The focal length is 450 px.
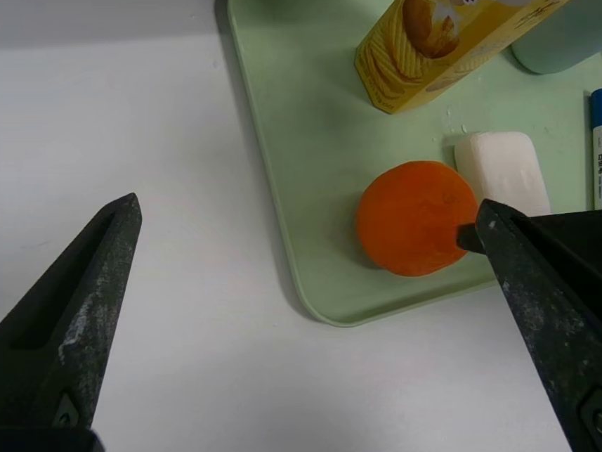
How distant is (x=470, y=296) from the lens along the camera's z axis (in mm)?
354

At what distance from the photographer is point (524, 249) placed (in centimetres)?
10.4

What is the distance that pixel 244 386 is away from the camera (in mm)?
282

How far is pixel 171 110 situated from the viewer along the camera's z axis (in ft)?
0.99

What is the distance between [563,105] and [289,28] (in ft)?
0.87

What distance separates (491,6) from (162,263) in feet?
0.77

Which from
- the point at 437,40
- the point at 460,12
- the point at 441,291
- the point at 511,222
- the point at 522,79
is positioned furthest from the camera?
the point at 522,79

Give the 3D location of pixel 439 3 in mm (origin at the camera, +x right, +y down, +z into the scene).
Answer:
(80, -129, 266)

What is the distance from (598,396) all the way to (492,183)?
0.937 ft

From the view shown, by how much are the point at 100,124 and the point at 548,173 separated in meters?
0.36

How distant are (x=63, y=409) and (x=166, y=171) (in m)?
0.23

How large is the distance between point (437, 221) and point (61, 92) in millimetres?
246

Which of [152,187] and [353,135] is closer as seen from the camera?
[152,187]

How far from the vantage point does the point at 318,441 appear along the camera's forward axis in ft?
0.96

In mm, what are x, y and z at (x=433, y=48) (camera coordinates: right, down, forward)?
(82, -110, 285)

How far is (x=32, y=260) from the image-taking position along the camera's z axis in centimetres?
25.4

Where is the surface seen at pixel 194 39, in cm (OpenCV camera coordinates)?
(-7.6, -13.3, 31.7)

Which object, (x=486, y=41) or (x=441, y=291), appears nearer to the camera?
(x=486, y=41)

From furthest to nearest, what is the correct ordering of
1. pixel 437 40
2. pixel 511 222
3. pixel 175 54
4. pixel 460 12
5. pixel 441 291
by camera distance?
pixel 441 291 > pixel 175 54 > pixel 437 40 > pixel 460 12 > pixel 511 222

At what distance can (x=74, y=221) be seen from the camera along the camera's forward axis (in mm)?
266

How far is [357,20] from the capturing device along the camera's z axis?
36.7 centimetres

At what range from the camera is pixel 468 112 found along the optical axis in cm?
38.6

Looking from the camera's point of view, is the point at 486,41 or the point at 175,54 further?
the point at 175,54
